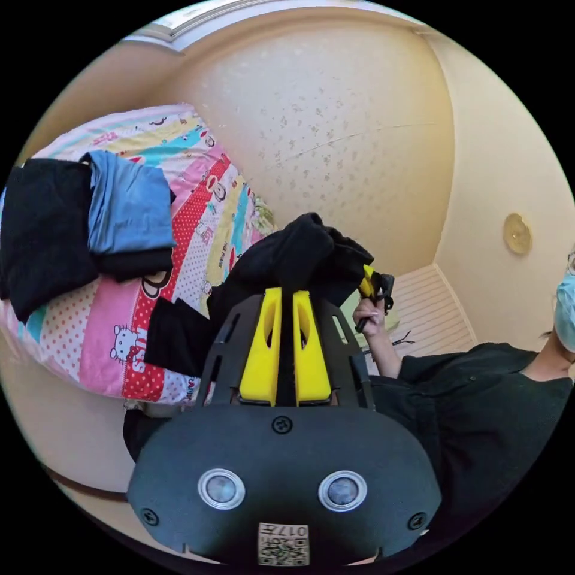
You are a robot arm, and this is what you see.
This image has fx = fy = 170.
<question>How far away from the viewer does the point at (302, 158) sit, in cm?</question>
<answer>~113.1 centimetres</answer>
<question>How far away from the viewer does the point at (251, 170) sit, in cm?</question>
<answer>~116.4 centimetres</answer>
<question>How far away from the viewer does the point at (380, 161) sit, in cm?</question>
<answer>~112.5 centimetres</answer>
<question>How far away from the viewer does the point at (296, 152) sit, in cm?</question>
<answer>~108.8 centimetres</answer>
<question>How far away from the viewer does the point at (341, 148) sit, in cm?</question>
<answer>~106.3 centimetres</answer>
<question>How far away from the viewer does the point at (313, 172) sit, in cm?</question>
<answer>~123.7 centimetres</answer>
